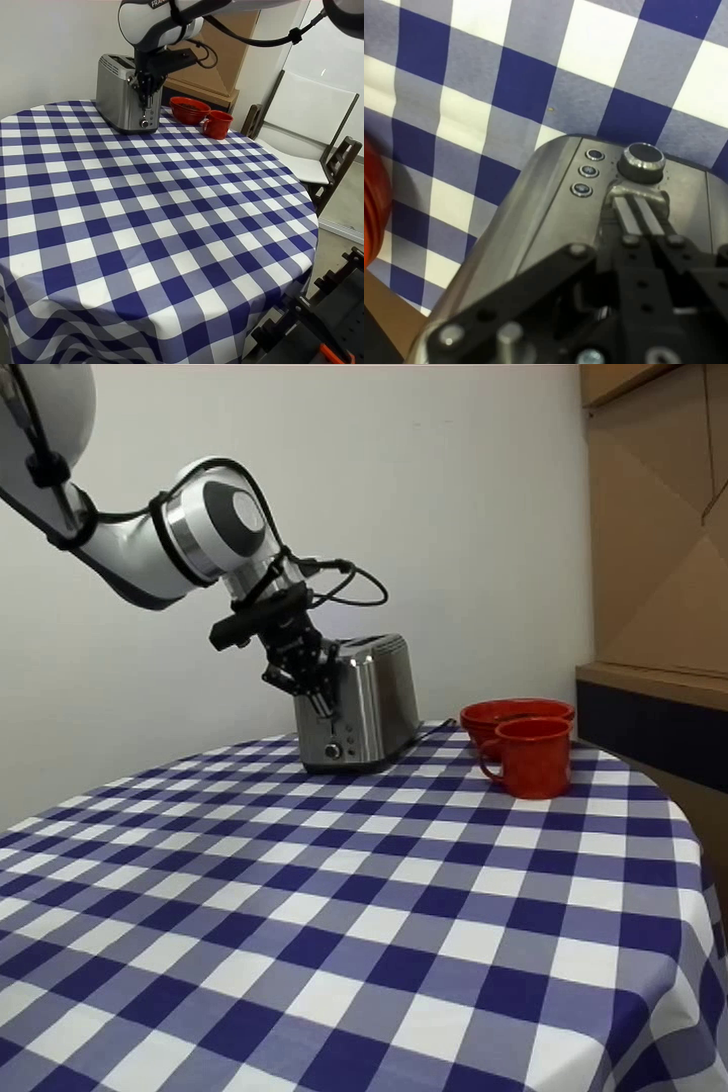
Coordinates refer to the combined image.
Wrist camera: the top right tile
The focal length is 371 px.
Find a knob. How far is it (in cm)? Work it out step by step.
Position in the image: (641, 162)
Opposite edges: (621, 155), (663, 171)
Apparent span = √((663 - 621)² + (171 - 155)²) = 45 px
Physical span ≈ 2.5 cm
Depth = focal length × physical span / apparent span = 371 × 2.5 / 45 = 20.6 cm
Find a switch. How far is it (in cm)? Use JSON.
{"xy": [643, 189], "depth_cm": 19.8}
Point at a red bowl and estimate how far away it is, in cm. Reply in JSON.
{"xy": [368, 177], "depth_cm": 27.8}
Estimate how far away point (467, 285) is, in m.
0.164
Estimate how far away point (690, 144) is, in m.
0.248
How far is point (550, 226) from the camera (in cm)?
17.9
